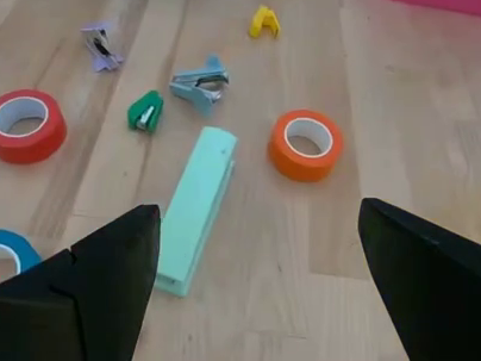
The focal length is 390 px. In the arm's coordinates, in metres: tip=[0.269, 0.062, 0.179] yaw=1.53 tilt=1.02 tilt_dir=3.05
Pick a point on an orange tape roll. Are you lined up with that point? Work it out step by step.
Orange tape roll: at (304, 123)
Going straight down, the gripper lands at: (215, 345)
Offset right in the image ~ 0.076 m
Offset up in the image ~ 0.178 m
Image right, in the arm's axes = (cos(yaw), sin(yaw)) = (cos(1.53), sin(1.53)) = (0.041, 0.999)
Image up, in the arm's axes = (-sin(yaw), cos(yaw)) = (-0.999, 0.041)
Move = offset right * image right + offset up * image up = 0.076 * (0.041, 0.999) + 0.178 * (-0.999, 0.041) = (-0.175, 0.083) m
Goal = tip + move = (0.269, 0.062) + (-0.175, 0.083) = (0.094, 0.145) m
Length of the move = sqrt((-0.175)**2 + 0.083**2) = 0.194 m
Lined up (within 0.02 m)? 0.194 >= 0.02, so no
